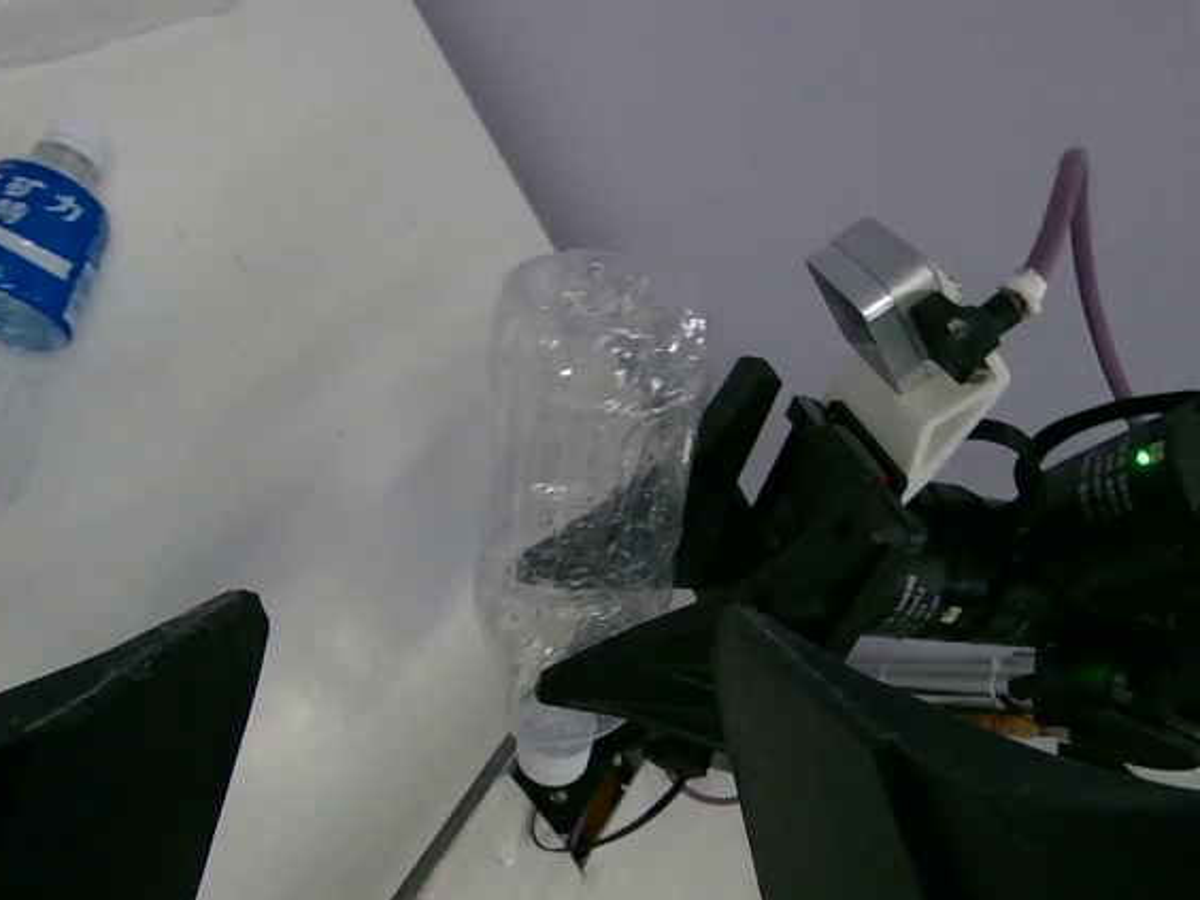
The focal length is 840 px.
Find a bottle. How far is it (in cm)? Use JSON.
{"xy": [596, 335], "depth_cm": 22.3}
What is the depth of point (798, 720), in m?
0.104
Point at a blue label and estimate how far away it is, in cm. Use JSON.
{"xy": [30, 228], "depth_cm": 37.0}
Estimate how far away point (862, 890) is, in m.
0.086
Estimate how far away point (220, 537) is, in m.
0.479
